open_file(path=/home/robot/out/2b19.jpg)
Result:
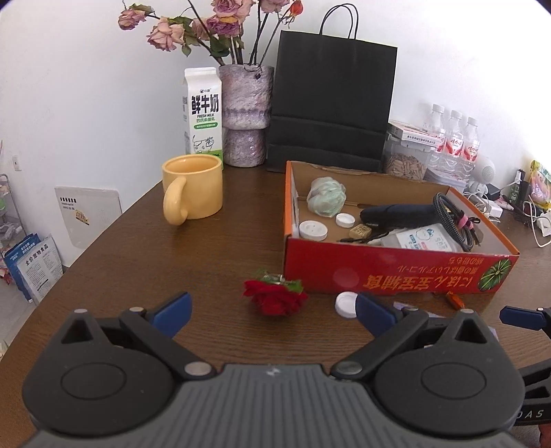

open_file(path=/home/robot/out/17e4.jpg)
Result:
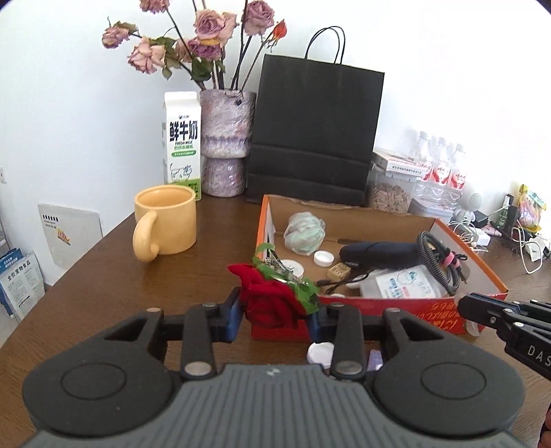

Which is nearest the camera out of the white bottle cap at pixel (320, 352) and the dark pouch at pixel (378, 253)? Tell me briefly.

Should be the white bottle cap.

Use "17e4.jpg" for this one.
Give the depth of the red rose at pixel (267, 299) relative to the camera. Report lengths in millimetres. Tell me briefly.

It's 118 mm away.

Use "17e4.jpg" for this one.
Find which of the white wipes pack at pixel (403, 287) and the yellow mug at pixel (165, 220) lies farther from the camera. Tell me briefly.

The yellow mug, I'd say.

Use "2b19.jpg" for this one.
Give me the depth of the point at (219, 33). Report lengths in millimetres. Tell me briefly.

Roughly 369 mm.

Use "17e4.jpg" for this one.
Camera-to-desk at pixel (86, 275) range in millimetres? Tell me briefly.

Close to 282 mm.

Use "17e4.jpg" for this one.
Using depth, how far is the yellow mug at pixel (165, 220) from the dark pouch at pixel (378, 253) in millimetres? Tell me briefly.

I get 282 mm.

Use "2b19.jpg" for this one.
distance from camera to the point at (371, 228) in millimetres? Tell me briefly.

About 366 mm.

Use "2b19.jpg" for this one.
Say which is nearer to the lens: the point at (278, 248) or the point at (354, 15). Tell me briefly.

Should be the point at (278, 248).

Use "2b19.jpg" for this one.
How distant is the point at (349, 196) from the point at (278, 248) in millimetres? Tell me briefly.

My estimate is 189 mm.

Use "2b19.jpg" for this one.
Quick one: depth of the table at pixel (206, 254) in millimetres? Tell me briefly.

About 314 mm.

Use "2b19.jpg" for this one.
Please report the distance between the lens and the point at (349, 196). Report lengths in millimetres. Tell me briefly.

444 mm.

